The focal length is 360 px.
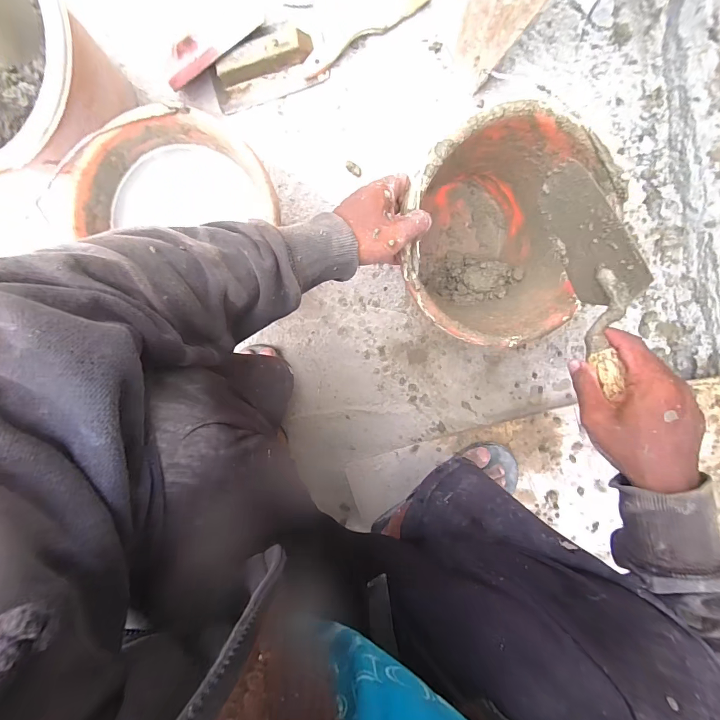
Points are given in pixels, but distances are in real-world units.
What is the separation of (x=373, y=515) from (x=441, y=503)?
20.0cm

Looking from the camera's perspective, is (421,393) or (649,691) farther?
(421,393)

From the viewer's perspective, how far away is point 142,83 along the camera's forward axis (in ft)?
1.74

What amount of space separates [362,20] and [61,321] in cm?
56.9

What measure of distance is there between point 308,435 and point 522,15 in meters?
0.61

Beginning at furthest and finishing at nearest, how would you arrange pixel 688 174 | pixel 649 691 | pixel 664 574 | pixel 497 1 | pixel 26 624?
pixel 688 174, pixel 497 1, pixel 664 574, pixel 649 691, pixel 26 624

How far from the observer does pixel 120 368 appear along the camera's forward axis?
15.3cm

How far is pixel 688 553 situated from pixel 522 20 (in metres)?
0.55

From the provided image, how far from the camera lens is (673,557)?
10.65 inches

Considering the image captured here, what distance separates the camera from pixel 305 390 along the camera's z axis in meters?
0.59

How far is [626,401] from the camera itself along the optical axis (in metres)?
0.30

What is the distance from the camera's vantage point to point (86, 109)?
16.59 inches

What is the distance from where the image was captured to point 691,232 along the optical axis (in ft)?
1.61

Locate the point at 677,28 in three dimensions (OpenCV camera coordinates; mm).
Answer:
(392, -409, 445)

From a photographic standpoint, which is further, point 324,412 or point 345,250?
point 324,412

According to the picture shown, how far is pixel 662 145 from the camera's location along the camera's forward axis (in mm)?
489

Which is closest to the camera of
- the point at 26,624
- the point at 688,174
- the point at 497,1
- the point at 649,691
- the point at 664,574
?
the point at 26,624

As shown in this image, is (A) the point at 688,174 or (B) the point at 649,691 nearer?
(B) the point at 649,691

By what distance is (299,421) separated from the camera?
1.951 feet

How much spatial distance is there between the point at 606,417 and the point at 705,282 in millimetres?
357

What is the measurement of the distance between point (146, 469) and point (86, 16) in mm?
698

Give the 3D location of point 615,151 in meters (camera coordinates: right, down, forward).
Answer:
(0.354, -0.288, 0.500)

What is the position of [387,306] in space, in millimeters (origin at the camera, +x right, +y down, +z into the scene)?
(43, -83, 559)
